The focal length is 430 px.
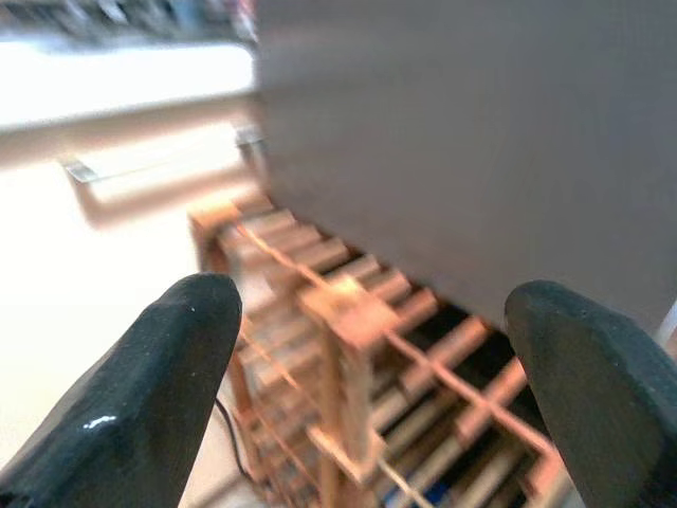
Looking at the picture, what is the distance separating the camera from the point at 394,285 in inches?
14.58

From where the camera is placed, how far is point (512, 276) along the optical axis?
317mm

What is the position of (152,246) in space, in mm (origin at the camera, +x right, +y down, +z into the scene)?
(-211, -11, 483)

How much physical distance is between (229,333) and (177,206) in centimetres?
42.7

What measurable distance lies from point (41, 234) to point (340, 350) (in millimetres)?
297

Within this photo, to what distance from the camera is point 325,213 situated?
454 mm

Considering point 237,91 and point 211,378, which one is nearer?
point 211,378

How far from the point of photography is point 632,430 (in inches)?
2.45

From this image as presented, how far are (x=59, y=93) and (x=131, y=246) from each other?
16.5cm

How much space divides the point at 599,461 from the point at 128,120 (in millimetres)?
445

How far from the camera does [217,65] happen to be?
0.43 meters

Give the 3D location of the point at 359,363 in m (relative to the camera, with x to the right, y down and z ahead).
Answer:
(0.014, 0.087, 0.349)

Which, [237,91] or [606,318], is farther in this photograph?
[237,91]

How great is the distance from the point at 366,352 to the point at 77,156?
1.025ft

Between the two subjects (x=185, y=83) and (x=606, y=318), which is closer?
(x=606, y=318)

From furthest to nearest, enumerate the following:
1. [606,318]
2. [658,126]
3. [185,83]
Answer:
[185,83], [658,126], [606,318]

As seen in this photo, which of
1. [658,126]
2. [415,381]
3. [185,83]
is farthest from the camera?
[185,83]

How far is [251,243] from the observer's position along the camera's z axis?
503 millimetres

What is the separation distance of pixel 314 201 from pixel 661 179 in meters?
0.31

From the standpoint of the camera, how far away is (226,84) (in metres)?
0.45

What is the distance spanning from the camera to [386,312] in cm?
34.0

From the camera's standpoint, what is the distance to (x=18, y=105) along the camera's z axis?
34.1 cm

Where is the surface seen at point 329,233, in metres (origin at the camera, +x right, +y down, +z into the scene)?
(-0.013, -0.024, 0.459)
